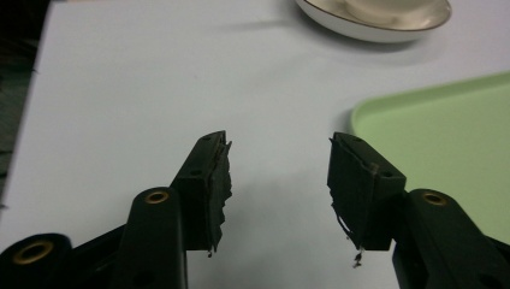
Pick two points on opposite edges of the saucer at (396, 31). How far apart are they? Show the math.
Physical span ≈ 13.0 cm
Edges: (318, 21), (445, 21)
Apparent span = 445 - 318 = 127 px
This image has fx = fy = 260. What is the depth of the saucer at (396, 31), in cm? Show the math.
Distance from the camera = focal length × physical span / apparent span = 260 × 13.0 / 127 = 26.6 cm
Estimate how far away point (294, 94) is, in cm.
22.6
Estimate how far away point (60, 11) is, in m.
0.28
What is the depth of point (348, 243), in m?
0.15
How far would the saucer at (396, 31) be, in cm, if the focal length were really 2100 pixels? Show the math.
Distance from the camera = focal length × physical span / apparent span = 2100 × 13.0 / 127 = 215.0 cm
